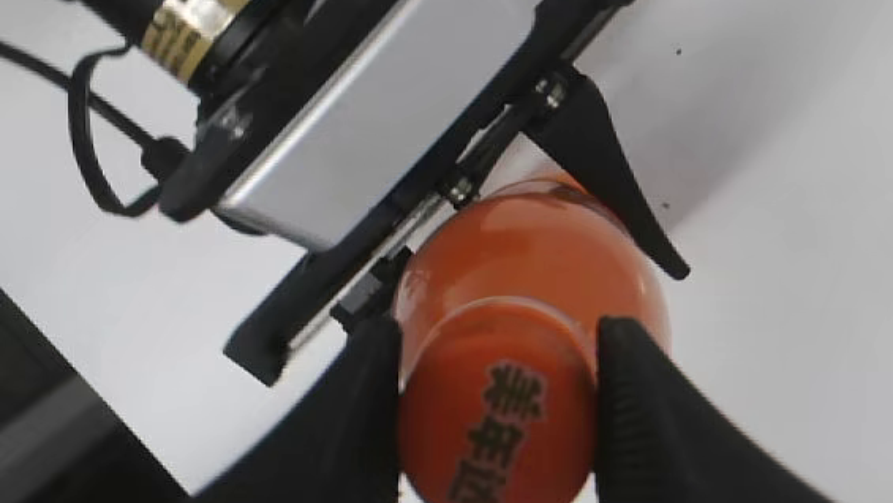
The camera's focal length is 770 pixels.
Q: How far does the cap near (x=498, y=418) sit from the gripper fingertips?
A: Approximately 19 millimeters.
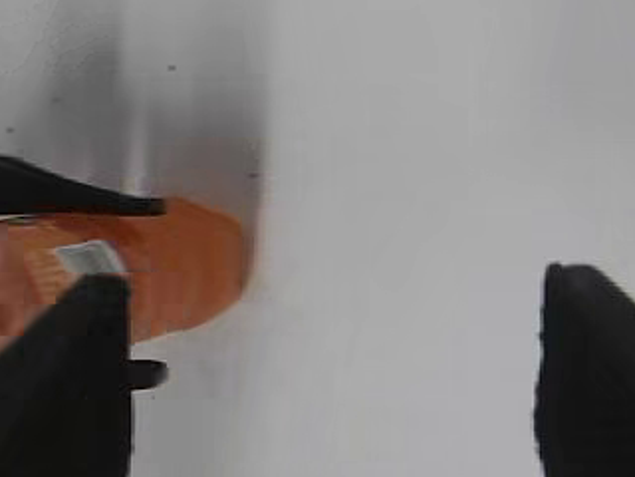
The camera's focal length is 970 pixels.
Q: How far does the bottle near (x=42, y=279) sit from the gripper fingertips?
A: Approximately 194 millimeters.
